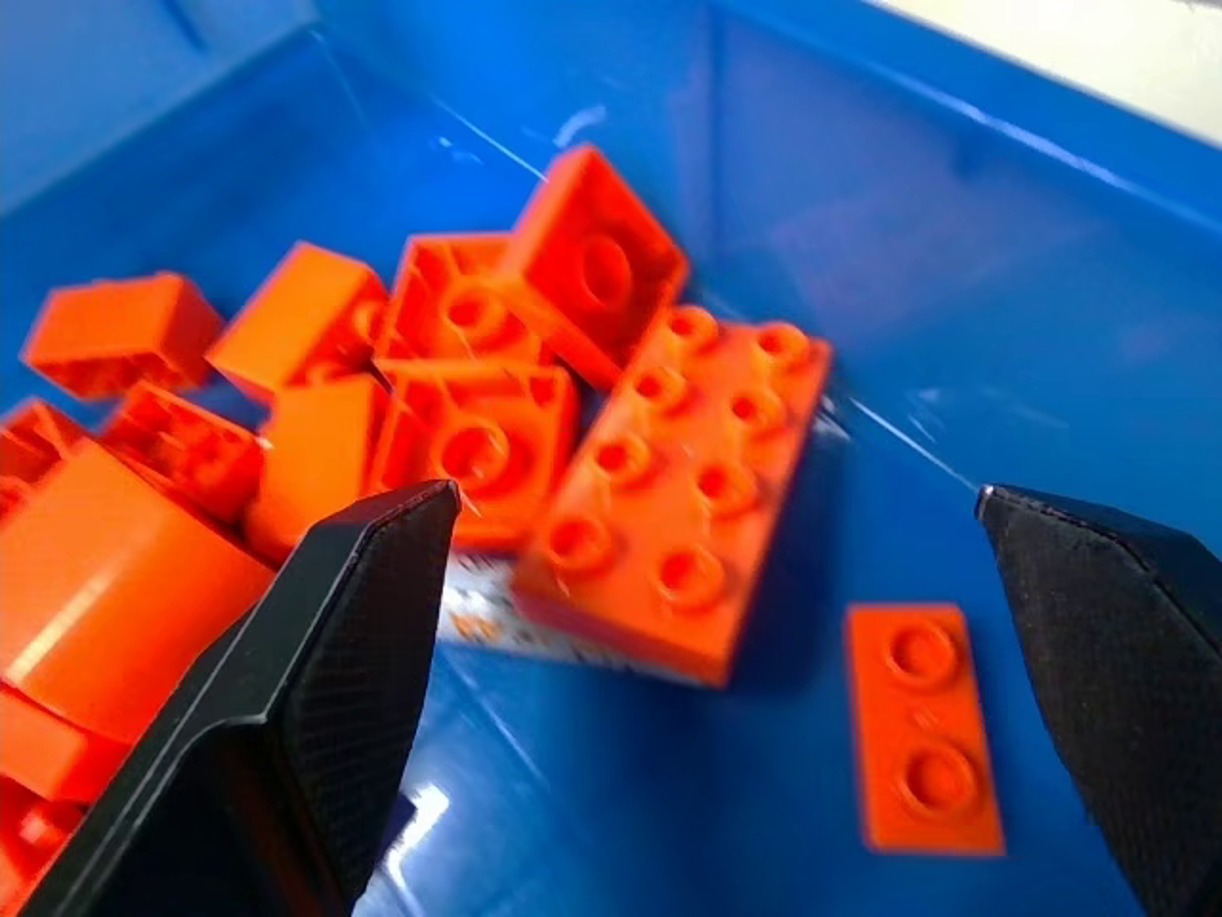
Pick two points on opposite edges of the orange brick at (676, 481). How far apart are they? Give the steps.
Real span ≈ 3.0 cm
Edges: (581, 450), (777, 514)
Apparent span = √((777 - 581)² + (514 - 450)²) = 206 px
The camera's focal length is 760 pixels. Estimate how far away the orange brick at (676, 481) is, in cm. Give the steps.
Distance = focal length × real span / apparent span = 760 × 3.0 / 206 = 11.1 cm
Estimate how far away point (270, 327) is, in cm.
14.6
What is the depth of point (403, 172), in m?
0.184
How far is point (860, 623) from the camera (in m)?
0.112
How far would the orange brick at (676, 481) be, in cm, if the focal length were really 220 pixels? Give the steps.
Distance = focal length × real span / apparent span = 220 × 3.0 / 206 = 3.2 cm
